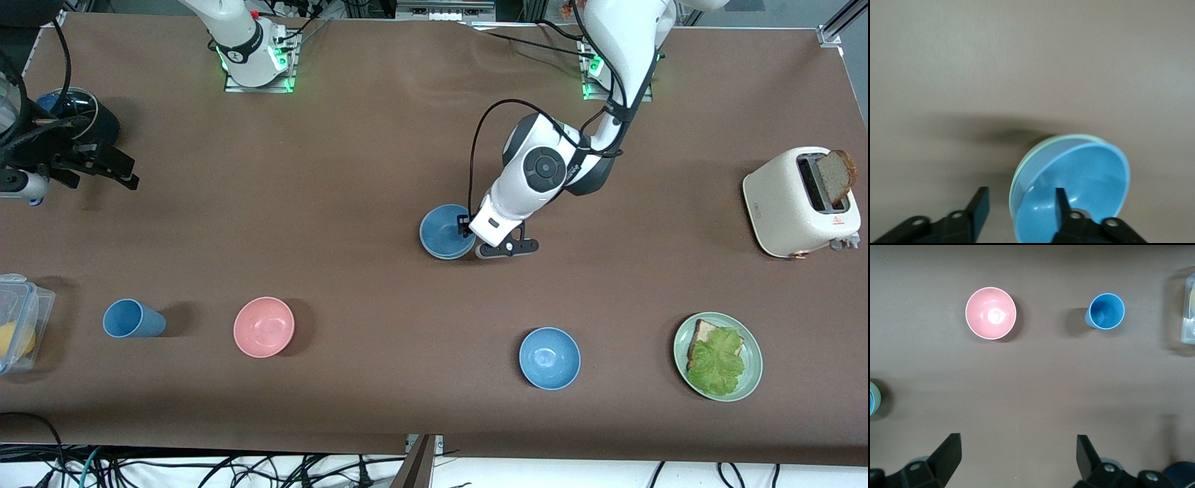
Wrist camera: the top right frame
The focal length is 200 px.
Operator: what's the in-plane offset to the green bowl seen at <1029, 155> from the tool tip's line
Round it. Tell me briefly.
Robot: Roughly 0 cm to the right and 2 cm up.
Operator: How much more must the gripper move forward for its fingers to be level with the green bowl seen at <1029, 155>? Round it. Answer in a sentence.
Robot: The green bowl seen at <1029, 155> is 5 cm ahead.
